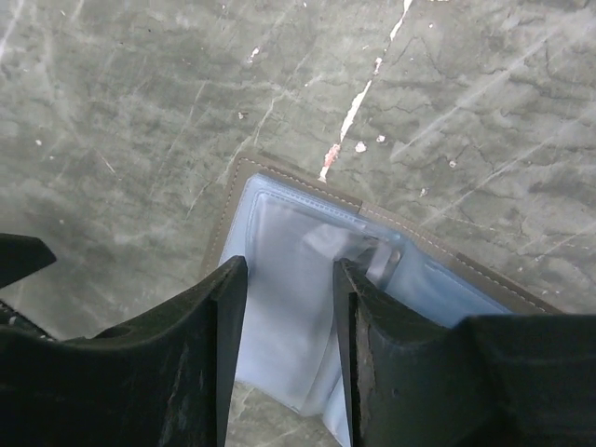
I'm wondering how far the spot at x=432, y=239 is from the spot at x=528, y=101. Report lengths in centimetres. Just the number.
6.0
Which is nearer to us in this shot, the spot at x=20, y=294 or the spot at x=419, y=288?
spot at x=419, y=288
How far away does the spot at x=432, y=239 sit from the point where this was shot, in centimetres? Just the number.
14.8
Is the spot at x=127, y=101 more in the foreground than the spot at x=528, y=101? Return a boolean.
False
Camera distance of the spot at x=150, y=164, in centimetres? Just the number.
18.0
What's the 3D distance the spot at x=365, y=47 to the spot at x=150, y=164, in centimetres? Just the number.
11.4
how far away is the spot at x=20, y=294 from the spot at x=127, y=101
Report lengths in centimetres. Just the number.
15.5
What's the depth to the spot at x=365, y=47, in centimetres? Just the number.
13.9
